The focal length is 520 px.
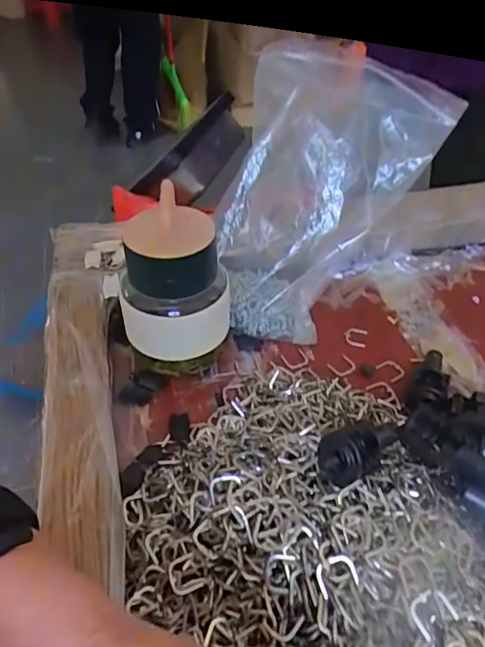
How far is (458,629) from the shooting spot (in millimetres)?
236

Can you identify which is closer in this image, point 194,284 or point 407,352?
point 194,284

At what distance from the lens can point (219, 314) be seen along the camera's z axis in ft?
1.196

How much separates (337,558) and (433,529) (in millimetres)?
54

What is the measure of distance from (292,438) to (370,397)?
9.7 centimetres

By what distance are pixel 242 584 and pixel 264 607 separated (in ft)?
0.051

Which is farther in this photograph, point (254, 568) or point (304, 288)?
point (304, 288)

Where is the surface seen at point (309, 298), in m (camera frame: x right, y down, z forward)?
(0.054, -0.020, 0.417)

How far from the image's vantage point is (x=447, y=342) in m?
0.428

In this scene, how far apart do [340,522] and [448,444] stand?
0.088 metres

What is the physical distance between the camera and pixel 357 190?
0.422 m

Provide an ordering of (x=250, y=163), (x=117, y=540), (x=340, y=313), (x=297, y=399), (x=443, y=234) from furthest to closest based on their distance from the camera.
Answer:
(x=443, y=234), (x=340, y=313), (x=250, y=163), (x=297, y=399), (x=117, y=540)

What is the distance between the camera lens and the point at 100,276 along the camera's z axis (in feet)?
1.504

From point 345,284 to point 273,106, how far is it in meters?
0.169

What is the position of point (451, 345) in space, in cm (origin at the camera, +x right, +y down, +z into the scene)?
(17.1, 1.8, 42.4)

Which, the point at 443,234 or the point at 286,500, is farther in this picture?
the point at 443,234

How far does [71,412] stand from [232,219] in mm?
189

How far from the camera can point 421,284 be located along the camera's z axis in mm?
490

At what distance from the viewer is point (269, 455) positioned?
0.298 m

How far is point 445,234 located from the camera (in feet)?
1.696

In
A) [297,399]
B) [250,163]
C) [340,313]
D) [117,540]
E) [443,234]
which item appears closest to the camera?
[117,540]

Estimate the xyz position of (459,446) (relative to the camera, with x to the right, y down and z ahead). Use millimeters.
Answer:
(119, 68, 286)

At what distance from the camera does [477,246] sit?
0.526m
